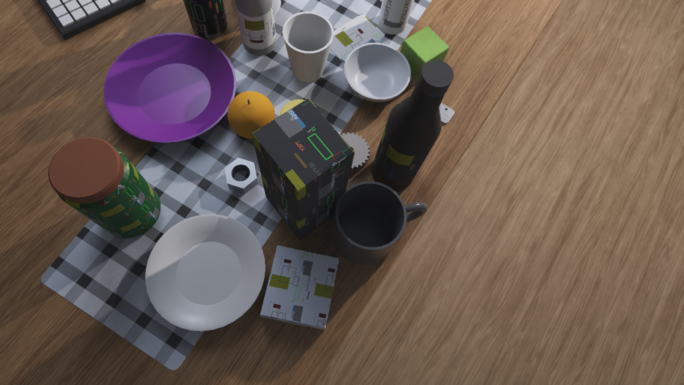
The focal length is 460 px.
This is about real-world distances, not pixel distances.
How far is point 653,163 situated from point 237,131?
146.2 cm

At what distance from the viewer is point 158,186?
607 millimetres

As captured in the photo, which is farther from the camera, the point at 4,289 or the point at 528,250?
the point at 528,250

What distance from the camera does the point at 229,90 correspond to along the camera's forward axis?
644 mm

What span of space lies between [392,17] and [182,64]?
317 mm

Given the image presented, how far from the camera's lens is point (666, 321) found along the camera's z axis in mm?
1320

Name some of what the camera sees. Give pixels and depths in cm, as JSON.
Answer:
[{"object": "box", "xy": [300, 287], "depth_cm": 54.8}, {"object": "bowl", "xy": [377, 72], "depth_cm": 69.3}, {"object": "mug", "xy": [370, 221], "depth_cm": 60.9}]

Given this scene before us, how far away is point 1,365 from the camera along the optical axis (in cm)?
52.0

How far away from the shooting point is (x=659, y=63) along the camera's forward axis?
1.653 metres

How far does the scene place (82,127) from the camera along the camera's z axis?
2.065 ft

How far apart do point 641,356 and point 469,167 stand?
0.706 m

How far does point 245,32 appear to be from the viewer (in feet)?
2.133

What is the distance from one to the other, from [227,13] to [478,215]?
96.1cm

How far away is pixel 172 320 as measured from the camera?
0.531 m

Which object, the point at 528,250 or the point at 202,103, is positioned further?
the point at 528,250

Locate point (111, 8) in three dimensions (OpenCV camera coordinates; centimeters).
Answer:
(-34.3, -27.3, 68.5)

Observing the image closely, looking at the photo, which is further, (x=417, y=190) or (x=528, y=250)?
(x=528, y=250)

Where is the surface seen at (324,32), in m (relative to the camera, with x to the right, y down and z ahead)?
(-0.025, -0.223, 0.643)
